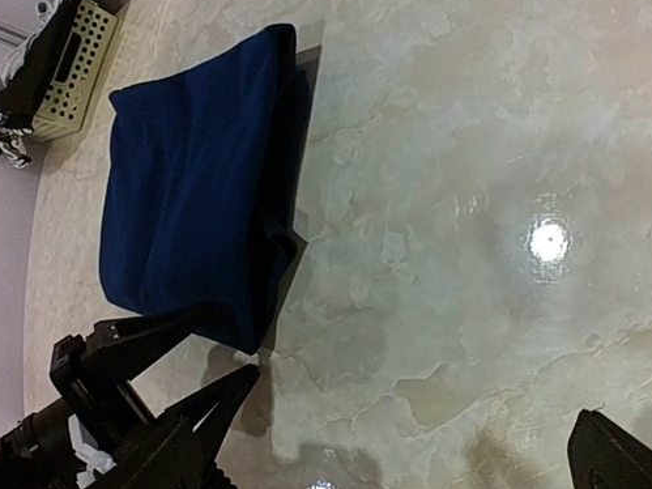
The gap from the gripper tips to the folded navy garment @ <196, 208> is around 23 centimeters.
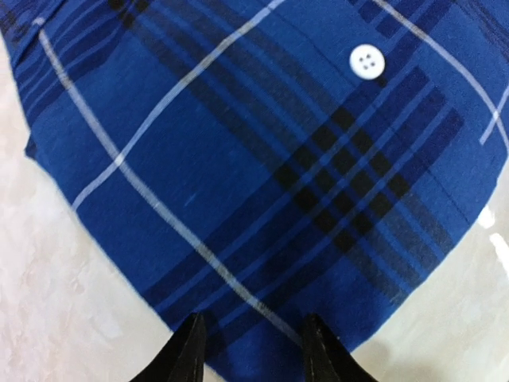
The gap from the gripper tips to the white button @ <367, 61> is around 10 centimeters.
